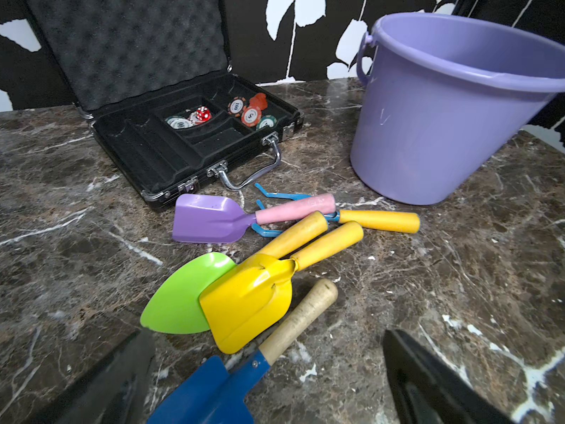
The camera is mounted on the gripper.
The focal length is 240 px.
Give the depth of the yellow spade seen at <249, 297> relative to the camera.
0.228 m
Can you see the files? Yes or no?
no
Find a red die. Give the pixel, then the depth in m.
<204, 114>, 0.407 m
Where in the image do you see the purple spade, and how far from the camera (in m)?
<205, 221>, 0.290 m
From where this photo was taken, how far away is the blue spade seen at <213, 396>?
0.193 m
